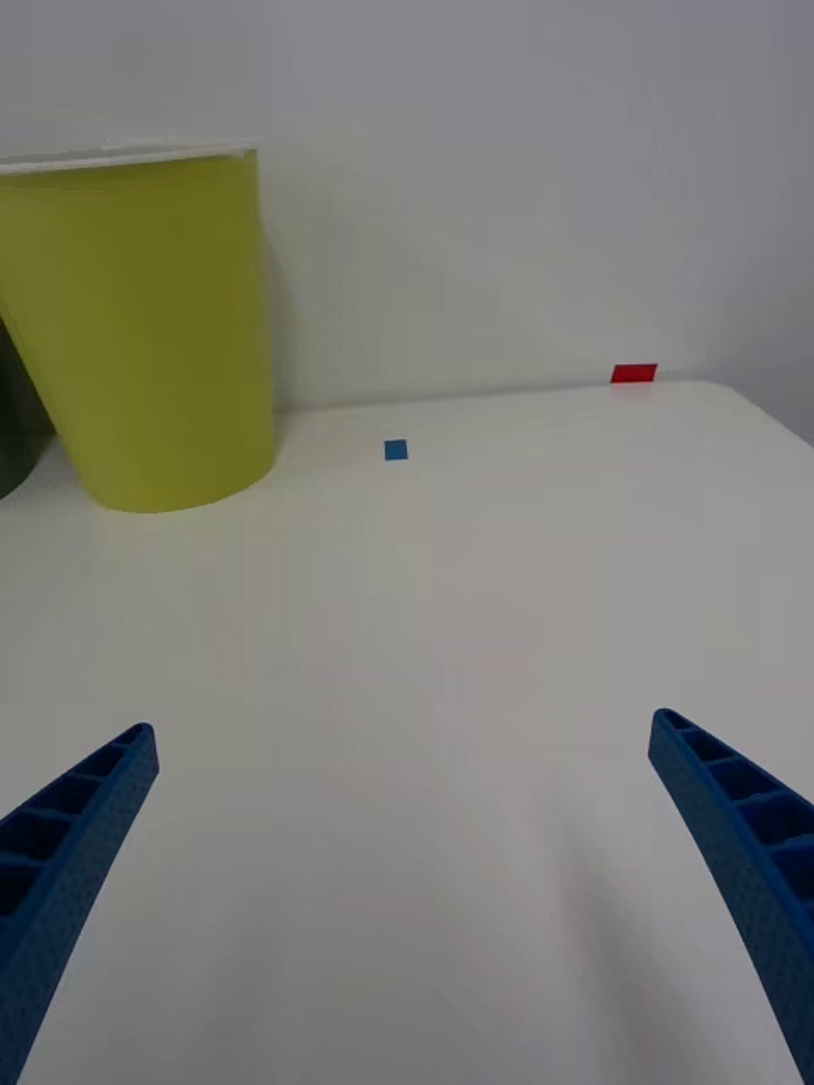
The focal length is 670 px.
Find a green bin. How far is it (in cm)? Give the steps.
Position in the image: (144, 331)
Edges: (123, 160), (149, 513)
Apparent size = sqrt((149 - 123)^2 + (513 - 160)^2) = 354 px
Actual size: about 23.5 cm
Depth = focal length * actual size / apparent size = 670 * 23.5 / 354 = 44.5 cm
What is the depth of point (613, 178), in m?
0.56
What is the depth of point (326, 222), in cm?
56.1
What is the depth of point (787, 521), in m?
0.45
